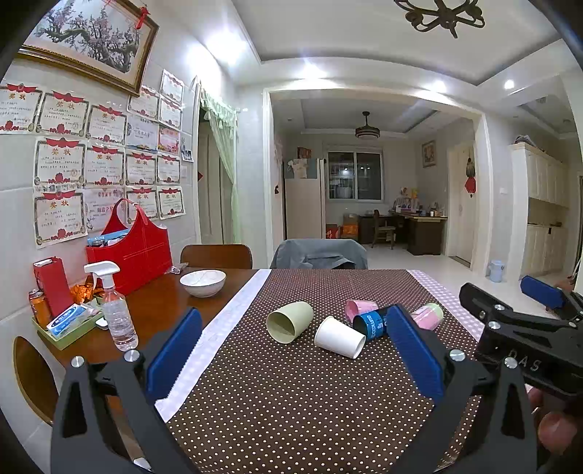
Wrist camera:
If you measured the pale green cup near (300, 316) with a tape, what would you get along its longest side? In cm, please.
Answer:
approximately 11.5 centimeters
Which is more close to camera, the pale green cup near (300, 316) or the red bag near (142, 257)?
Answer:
the pale green cup
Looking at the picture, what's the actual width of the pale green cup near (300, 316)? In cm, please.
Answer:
approximately 7.1 centimeters
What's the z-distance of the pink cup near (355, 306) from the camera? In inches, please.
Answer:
approximately 20.2 inches
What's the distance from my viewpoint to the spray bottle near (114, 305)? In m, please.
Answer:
approximately 0.373 meters
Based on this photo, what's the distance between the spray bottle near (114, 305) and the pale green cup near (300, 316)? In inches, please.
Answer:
approximately 17.0 inches
